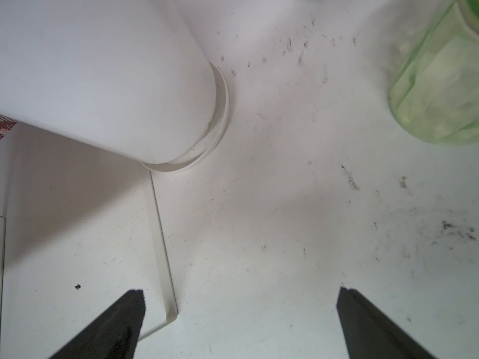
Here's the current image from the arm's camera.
Operator: how far ahead along the gripper direction is the green jar
Roughly is fine.
Robot: 52 mm.
Operator: In the wrist camera image, does the gripper need to move up or down to point straight at the green jar?
Robot: Up.
Operator: Should you shift left or right to be lined up with the green jar?
Robot: Right.
